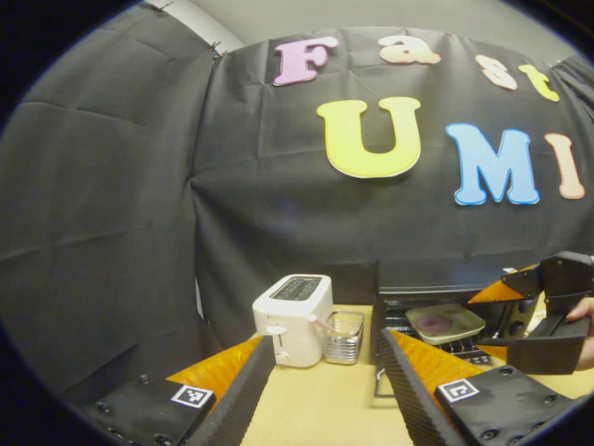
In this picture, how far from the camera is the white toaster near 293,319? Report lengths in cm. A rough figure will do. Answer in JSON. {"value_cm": 40}
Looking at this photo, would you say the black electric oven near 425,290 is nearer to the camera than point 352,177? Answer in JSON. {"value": true}
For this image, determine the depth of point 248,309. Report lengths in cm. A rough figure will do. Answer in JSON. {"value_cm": 87}
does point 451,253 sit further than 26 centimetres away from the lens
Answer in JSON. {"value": true}
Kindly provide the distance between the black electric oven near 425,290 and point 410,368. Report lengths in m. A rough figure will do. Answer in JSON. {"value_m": 0.32}
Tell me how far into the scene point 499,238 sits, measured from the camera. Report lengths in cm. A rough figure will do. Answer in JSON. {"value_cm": 55}
